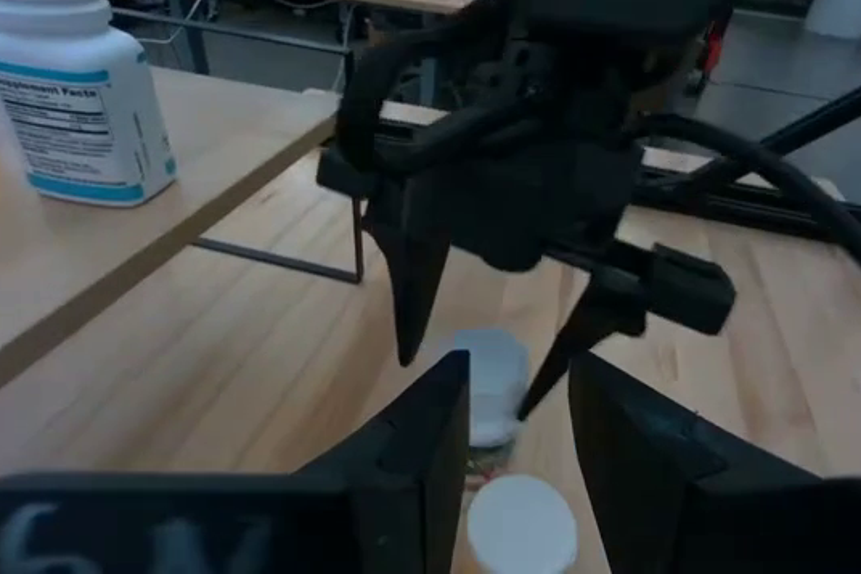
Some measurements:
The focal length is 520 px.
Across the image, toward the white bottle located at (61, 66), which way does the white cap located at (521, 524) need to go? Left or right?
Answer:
left
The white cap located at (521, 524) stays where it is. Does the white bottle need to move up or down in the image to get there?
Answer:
down
